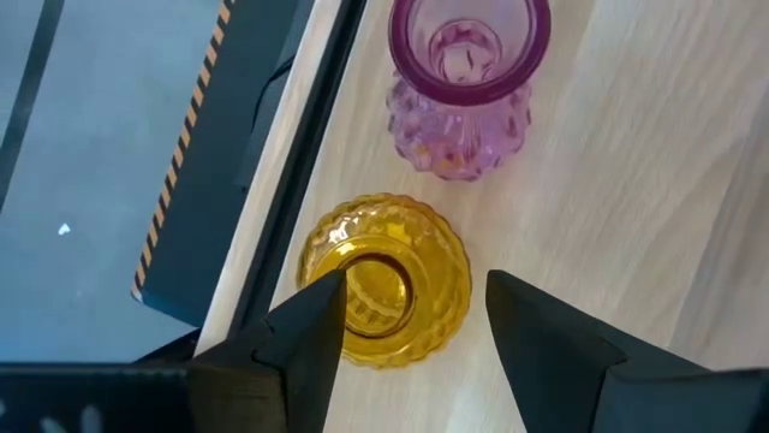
Is the upright amber vase @ [385, 279] to the gripper's left or to its right? Reply in plain English. Left, judging by the image.
find the forward offset of the upright amber vase @ [385, 279] from the fingertips along the approach axis
Use meters. Reply in plain English. 0.006m in the pointing direction.
